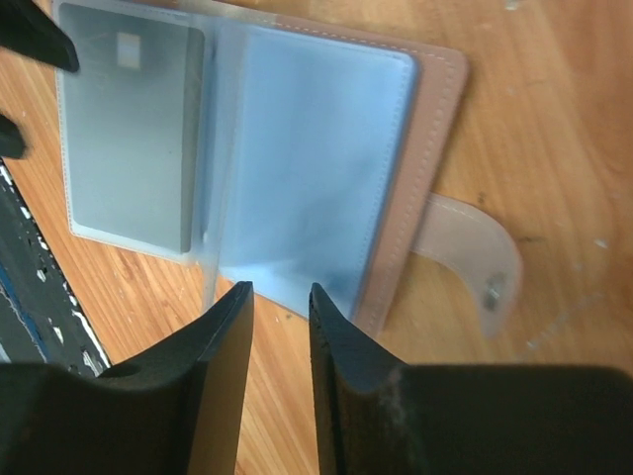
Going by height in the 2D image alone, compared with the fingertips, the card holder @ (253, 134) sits higher.
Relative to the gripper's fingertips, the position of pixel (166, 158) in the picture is higher.
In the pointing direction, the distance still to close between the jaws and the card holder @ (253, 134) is 3.6 centimeters.
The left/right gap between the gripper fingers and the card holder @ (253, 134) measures 0.8 centimeters to the left.
